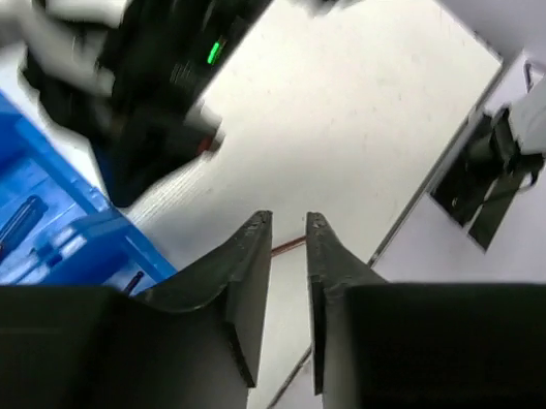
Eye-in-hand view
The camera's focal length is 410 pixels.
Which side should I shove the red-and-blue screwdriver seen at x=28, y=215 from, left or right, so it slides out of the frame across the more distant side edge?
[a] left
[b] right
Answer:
[a] left
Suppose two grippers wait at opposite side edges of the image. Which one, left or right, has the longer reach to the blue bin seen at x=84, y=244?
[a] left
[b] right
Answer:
[b] right
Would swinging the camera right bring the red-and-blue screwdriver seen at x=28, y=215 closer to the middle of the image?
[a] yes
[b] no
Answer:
[b] no
